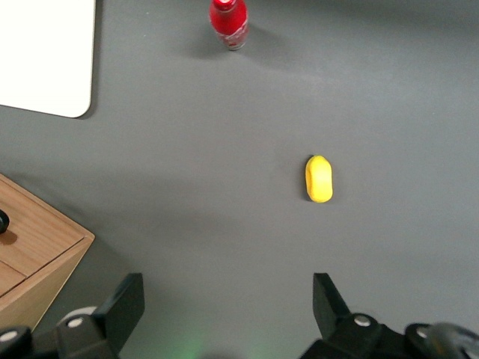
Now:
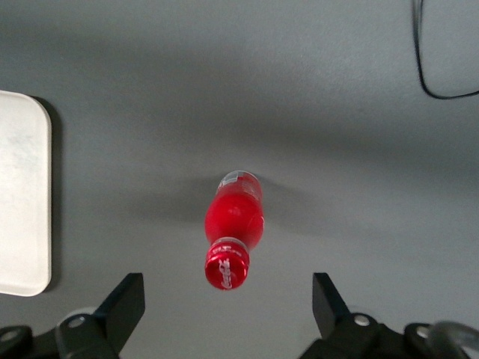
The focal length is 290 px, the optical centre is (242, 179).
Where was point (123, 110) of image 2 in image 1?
out of view
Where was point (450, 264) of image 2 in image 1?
[383, 96]
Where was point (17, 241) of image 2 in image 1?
[66, 72]
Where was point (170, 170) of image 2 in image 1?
[182, 16]
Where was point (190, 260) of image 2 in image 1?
[194, 90]
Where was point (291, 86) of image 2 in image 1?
out of view
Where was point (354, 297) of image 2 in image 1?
[314, 122]
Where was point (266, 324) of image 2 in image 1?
[249, 145]
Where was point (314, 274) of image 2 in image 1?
on the gripper
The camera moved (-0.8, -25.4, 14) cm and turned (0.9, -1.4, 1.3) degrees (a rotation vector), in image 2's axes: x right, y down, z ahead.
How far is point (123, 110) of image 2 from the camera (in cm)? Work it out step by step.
Match in image 1: out of view, so can't triangulate
Depth ≈ 33.3 cm
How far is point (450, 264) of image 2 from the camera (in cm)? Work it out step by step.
Match in image 1: (383, 96)
Lens distortion: small
Corrected for the turn = (383, 96) rotated by (-0.9, 1.4, -1.3) degrees = (389, 97)
Parallax in y = 97 - 264 = -167 px
Pixels from centre = 97 - 179 = -82 px
Depth = (focal length · move down - pixels from centre · move ahead) / parallax = (290 · (-25.4) - (-82) · 14) / (-167) = (-7366 - (-1148)) / (-167) = -6218 / (-167) = 37.2 cm
